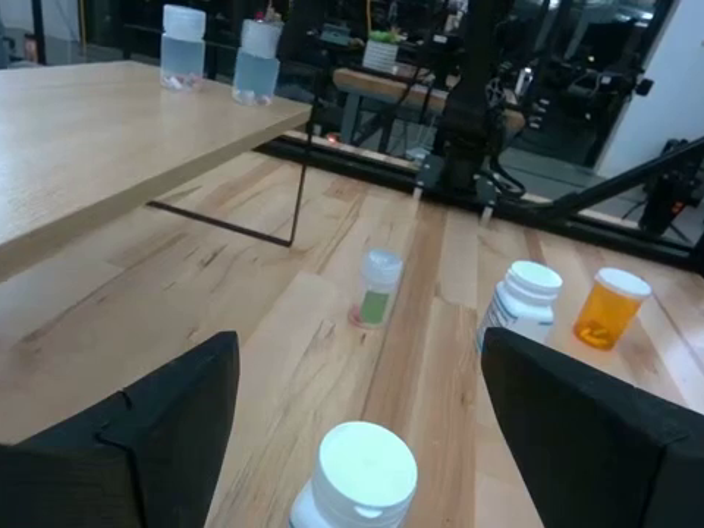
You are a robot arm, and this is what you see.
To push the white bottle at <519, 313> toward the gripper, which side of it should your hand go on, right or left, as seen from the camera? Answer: right
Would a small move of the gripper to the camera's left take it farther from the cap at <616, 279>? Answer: yes
